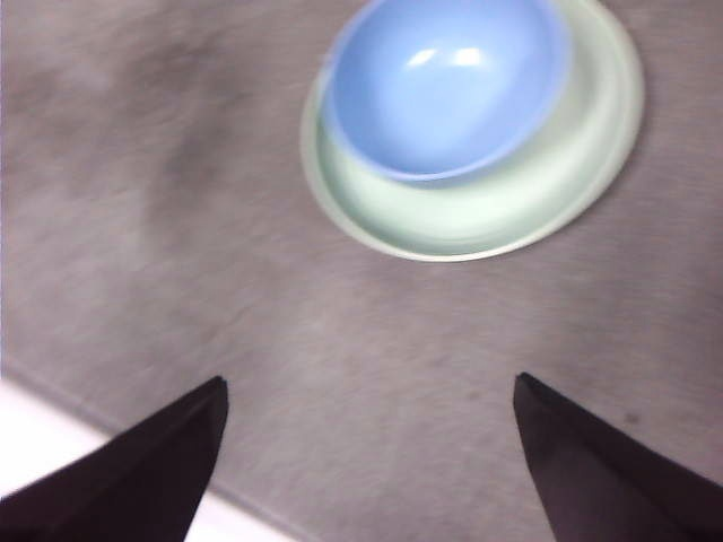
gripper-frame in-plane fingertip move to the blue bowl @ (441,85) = Right 0.048 metres and up 0.063 metres.
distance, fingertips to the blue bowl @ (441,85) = 0.282 metres.
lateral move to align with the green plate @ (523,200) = Right 0.093 metres.
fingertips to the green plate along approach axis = 0.201 metres.
